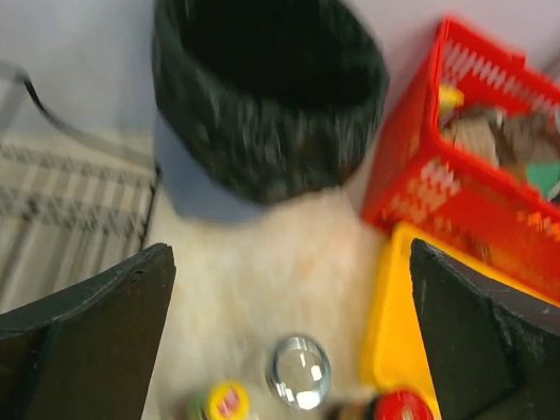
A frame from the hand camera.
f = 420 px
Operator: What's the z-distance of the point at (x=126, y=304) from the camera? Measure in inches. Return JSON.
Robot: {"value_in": 4.3}
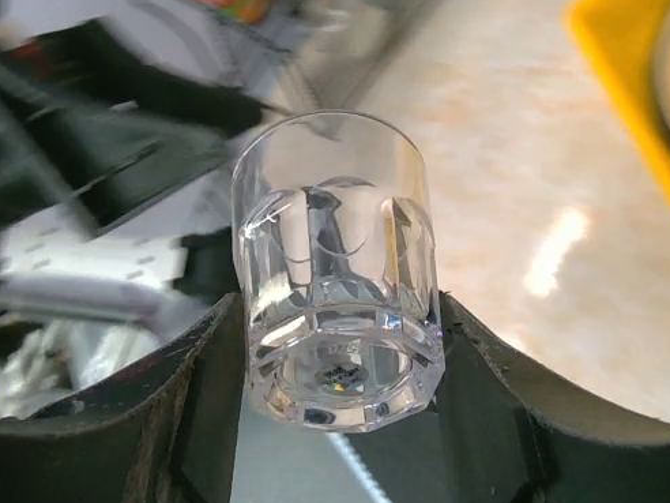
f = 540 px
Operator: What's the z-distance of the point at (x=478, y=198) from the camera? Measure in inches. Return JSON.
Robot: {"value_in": 19.3}
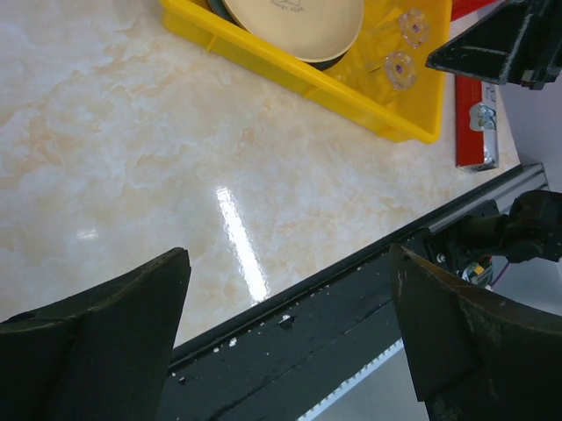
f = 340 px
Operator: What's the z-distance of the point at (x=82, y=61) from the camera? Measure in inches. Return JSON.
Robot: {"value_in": 12.2}
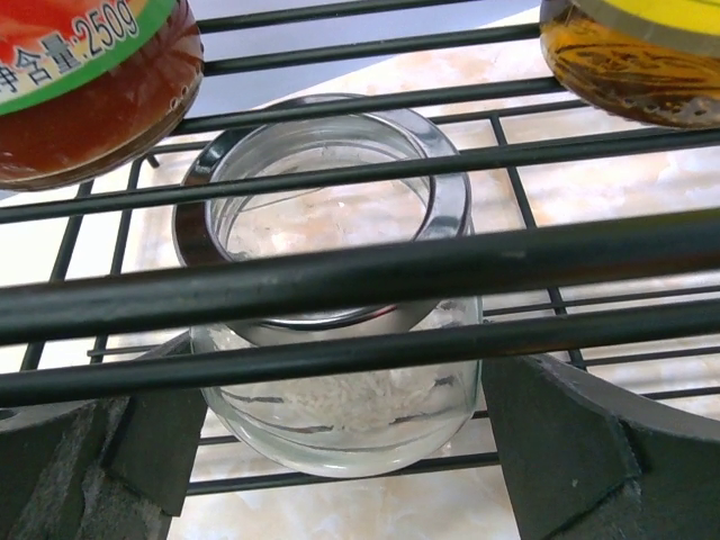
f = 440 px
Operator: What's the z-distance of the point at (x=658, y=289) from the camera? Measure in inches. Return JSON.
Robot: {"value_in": 8.1}
